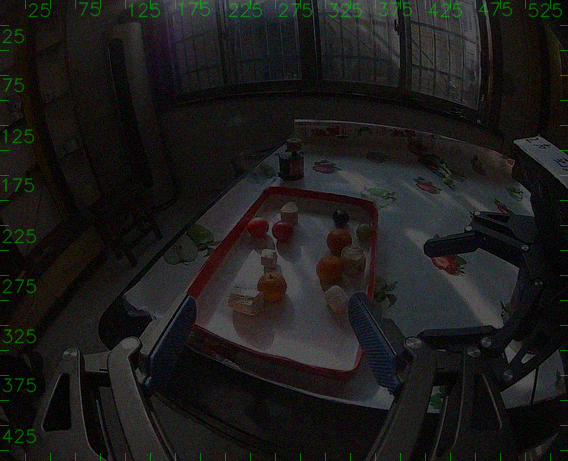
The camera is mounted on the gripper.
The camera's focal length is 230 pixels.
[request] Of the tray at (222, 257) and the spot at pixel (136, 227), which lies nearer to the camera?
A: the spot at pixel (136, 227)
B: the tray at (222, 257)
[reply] B
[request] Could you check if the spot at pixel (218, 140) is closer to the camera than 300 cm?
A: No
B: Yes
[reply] B
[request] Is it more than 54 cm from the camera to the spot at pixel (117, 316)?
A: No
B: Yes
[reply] A
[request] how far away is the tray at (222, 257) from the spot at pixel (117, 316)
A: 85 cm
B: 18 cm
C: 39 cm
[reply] B
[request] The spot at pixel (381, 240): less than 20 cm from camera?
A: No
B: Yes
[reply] A
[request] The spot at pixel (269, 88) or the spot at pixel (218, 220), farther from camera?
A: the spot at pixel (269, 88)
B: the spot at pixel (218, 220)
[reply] A
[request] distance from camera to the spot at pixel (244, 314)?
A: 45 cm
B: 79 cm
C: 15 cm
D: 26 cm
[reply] D
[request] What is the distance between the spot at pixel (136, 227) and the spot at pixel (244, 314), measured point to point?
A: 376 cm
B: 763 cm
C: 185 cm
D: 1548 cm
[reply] C
